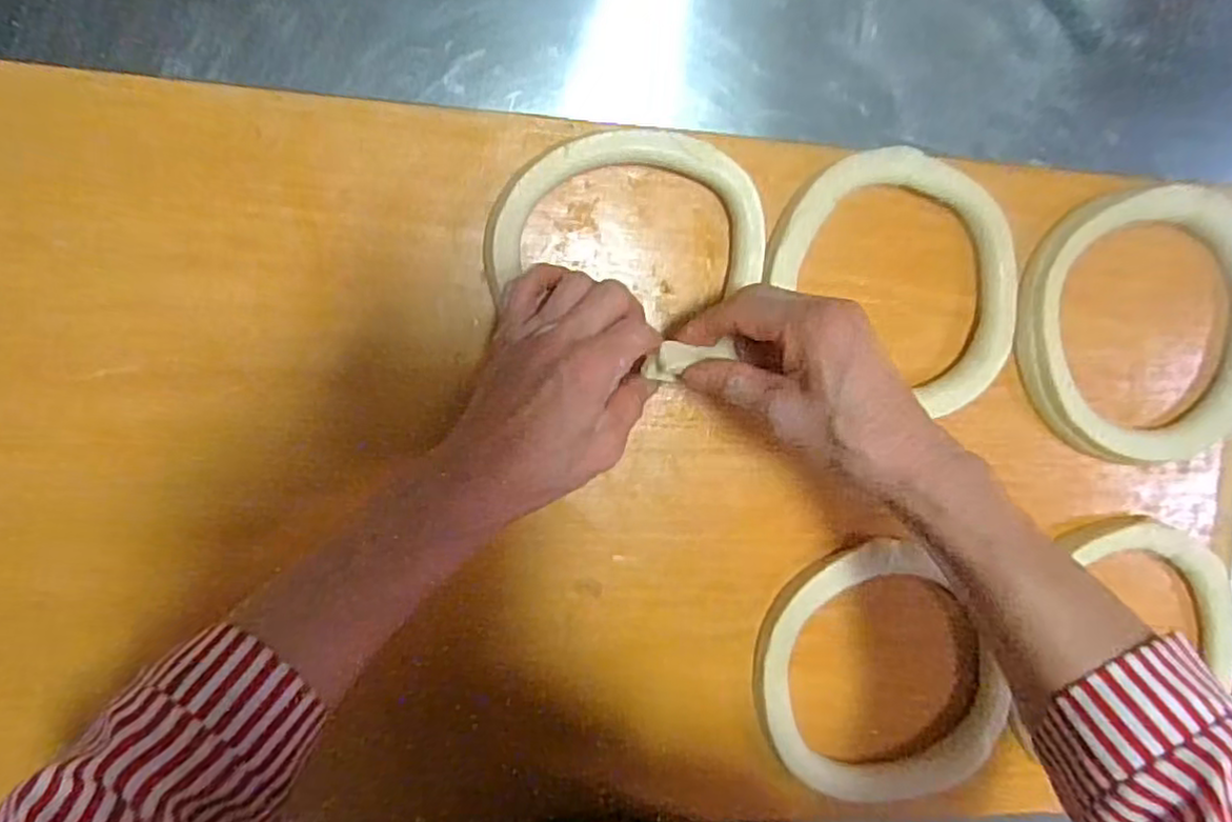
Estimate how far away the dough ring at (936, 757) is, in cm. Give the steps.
Opposite edges: (881, 538), (881, 804)
Actual span ≈ 15.7 cm
Span in pixels = 804 - 538 = 266 px
Focal length ≈ 730 px
Depth = focal length * actual span / span in pixels = 730 * 15.7 / 266 = 43.1 cm
